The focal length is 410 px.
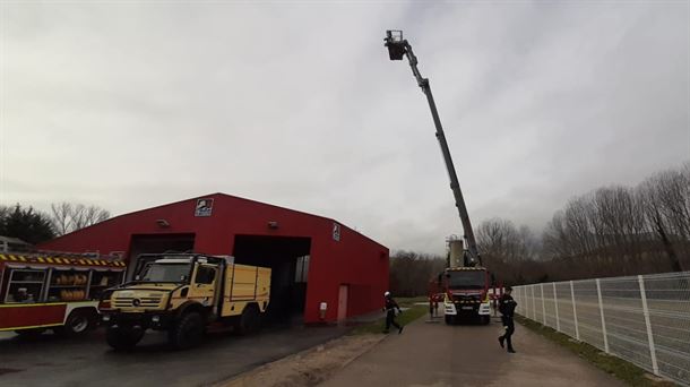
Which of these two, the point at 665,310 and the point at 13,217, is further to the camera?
the point at 13,217

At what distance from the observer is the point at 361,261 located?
27.9m

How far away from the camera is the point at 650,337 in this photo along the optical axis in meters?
7.73

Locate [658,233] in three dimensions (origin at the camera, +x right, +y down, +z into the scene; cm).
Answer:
(3781, 484, 4988)

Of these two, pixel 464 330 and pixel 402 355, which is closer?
pixel 402 355

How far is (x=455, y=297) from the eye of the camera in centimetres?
2036

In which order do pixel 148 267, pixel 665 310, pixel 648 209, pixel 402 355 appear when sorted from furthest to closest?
pixel 648 209 > pixel 148 267 > pixel 402 355 > pixel 665 310

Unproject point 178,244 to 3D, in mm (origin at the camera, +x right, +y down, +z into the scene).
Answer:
(-9879, 3047, 24516)

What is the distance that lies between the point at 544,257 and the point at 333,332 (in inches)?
2811

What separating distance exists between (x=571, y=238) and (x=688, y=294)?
67.8 meters

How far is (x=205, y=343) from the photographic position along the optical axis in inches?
547

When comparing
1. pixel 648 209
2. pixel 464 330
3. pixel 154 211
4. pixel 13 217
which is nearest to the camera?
pixel 464 330

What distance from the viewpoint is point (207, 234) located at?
21.5 m

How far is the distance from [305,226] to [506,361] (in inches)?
528

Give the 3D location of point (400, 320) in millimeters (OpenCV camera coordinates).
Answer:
(3178, 7223, 23500)

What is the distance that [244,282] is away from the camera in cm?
1656

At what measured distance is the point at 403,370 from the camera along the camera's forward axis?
9344mm

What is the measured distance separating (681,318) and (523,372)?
3.40 m

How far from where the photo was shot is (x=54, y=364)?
10.1 metres

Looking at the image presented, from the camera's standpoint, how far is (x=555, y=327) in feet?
52.4

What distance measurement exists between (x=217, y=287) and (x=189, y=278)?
64.7 inches

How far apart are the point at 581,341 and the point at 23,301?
57.3 feet

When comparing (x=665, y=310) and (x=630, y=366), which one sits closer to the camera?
(x=665, y=310)
